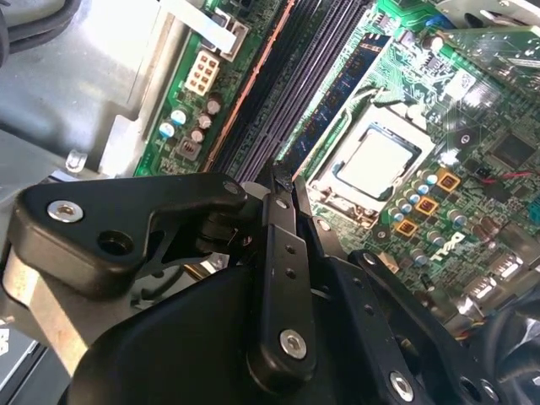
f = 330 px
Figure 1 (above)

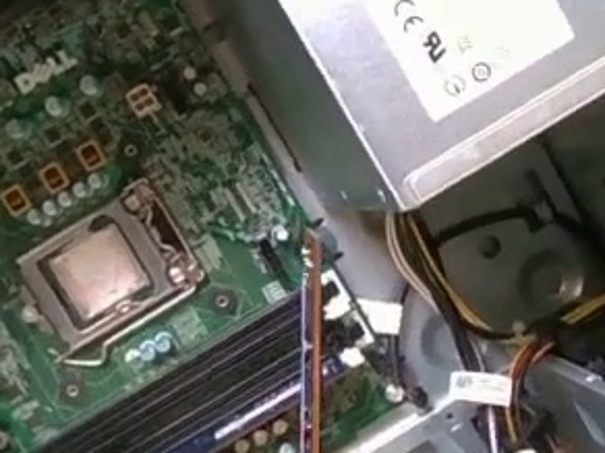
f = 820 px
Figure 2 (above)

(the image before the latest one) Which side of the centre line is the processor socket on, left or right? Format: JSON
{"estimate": "right"}
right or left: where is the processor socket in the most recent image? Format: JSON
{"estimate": "left"}
